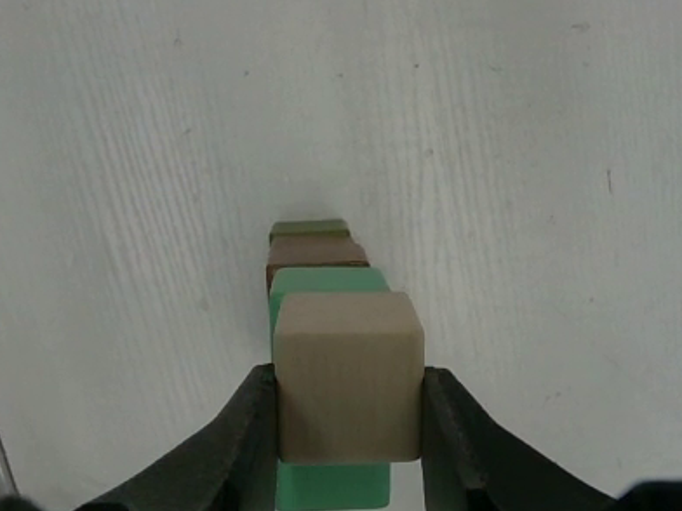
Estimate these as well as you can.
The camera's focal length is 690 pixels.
[request] Estimate the camera's range to pixel (606, 157).
[reply] 27.9 centimeters
[request] need distance pixel (651, 96) to pixel (606, 157)
[reply] 3.0 centimeters
[request] does the camera sit more than 20 centimeters from pixel (651, 96)
True or false?
[reply] true
[request] Distance between pixel (362, 400) and pixel (354, 320) please
[reply] 1.6 centimeters
[request] Tell me the distance from the camera to pixel (474, 13).
[reply] 26.6 centimeters
[request] What's the range from the camera to pixel (501, 193)?
[reply] 28.0 centimeters
[request] At what distance from the camera does pixel (169, 431) appear?
[reply] 29.0 centimeters
[request] Would you say pixel (354, 320) lies more than 30 centimeters from where the camera is? True or false?
[reply] false
